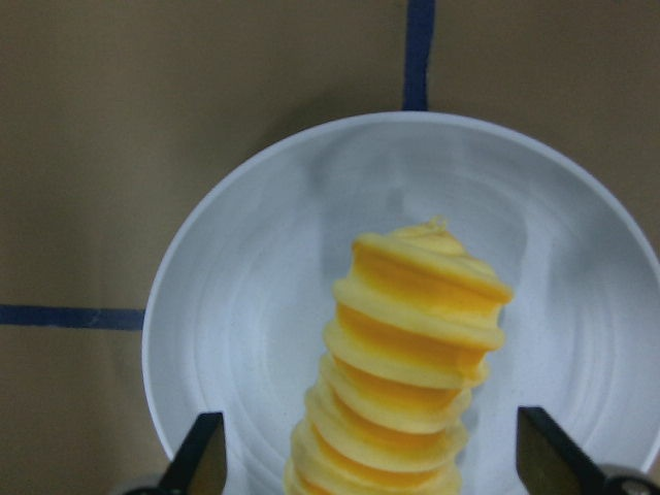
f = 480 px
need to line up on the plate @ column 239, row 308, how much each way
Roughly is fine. About 2 in to the left and 1 in up.
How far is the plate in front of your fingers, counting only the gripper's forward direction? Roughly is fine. Still 2 in.
